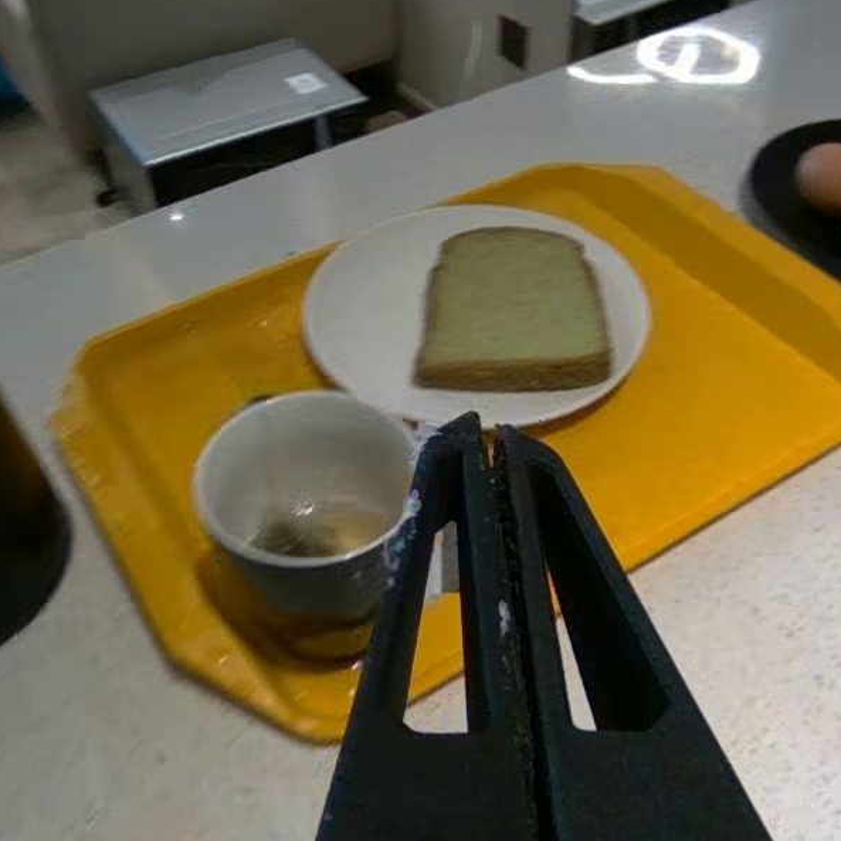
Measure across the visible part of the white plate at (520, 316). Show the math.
Actual size: about 20.6 cm
Opposite edges: (304, 316), (650, 316)
Size in pixels = 650 - 304 = 346 px
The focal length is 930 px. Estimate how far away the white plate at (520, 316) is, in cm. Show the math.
Distance = focal length * actual size / size in pixels = 930 * 20.6 / 346 = 55.4 cm
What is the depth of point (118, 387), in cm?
53.7
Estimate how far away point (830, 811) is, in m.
0.37
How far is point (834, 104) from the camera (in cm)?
73.7
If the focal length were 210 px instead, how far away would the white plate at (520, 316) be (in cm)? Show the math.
Distance = focal length * actual size / size in pixels = 210 * 20.6 / 346 = 12.5 cm
